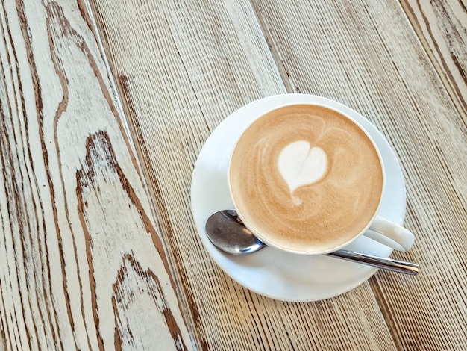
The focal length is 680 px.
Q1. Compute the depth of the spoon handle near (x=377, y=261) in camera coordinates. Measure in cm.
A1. 43.7 centimeters.

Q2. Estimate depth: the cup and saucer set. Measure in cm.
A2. 44.9 centimeters.

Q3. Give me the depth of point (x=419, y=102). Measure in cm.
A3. 50.4 centimeters.

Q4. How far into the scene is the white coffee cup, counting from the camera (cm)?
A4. 43.2 centimeters.

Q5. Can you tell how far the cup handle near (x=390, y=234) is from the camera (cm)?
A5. 41.9 centimeters.

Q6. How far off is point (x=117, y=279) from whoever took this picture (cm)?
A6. 48.6 centimeters.

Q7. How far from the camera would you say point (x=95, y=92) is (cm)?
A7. 51.8 centimeters.

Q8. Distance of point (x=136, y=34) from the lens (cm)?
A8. 52.7 centimeters.

